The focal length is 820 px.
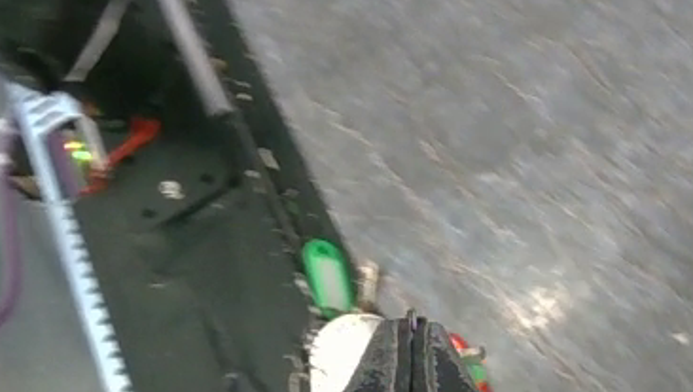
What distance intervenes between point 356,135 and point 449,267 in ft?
0.322

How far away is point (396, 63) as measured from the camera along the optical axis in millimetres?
477

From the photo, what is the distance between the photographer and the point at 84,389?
1.529 feet

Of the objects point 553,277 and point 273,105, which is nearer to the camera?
point 553,277

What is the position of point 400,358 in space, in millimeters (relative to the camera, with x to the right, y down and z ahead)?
(8, 24, 120)

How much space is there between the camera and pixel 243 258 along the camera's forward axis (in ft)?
1.517

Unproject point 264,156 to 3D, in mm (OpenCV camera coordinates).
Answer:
(-47, -22, 484)

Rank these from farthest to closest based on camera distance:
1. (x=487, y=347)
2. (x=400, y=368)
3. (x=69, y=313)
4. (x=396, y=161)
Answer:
(x=69, y=313) > (x=396, y=161) > (x=487, y=347) > (x=400, y=368)

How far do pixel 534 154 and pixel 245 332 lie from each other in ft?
0.597

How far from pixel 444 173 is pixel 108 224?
203 mm

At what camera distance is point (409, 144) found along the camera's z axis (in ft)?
1.491

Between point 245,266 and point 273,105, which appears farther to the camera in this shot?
point 273,105

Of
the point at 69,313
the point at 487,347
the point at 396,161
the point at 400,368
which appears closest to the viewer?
the point at 400,368

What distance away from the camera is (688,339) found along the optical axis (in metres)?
0.367

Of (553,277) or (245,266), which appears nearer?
(553,277)

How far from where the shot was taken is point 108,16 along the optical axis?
17.32 inches

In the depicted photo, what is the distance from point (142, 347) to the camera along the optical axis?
46.0 cm

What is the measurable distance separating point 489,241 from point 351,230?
7.7 centimetres

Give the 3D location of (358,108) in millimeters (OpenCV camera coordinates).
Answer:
(8, -49, 474)

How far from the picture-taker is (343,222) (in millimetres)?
452

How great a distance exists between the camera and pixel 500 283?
40.8 centimetres

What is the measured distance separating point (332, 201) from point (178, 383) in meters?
0.129

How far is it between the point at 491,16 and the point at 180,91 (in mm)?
192
